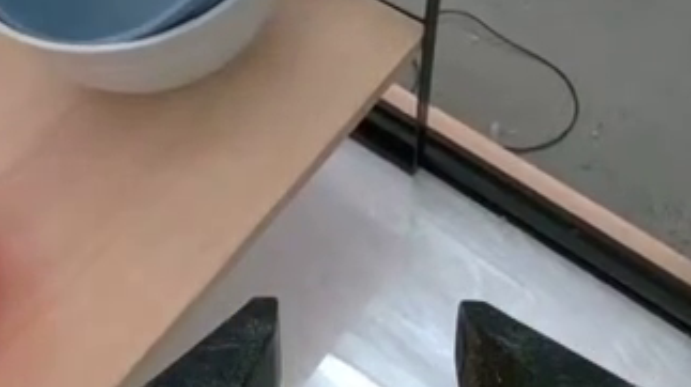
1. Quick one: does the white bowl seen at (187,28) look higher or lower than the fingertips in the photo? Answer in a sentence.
The white bowl seen at (187,28) is higher in the photo.
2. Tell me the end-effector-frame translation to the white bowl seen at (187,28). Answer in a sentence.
My fingers reach the white bowl seen at (187,28) once I move 2.2 inches to the left, 1.2 inches up and 6.8 inches forward.
